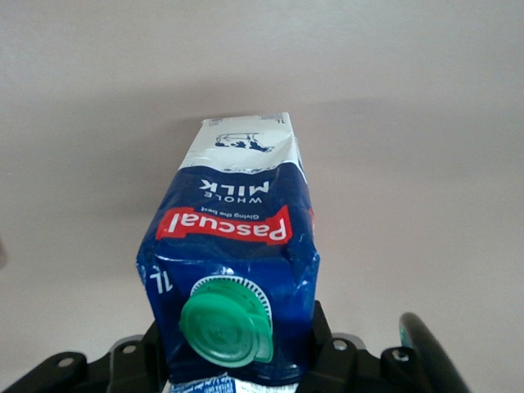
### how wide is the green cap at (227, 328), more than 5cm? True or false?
false

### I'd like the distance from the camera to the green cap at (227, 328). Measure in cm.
Estimated at 10.8cm.

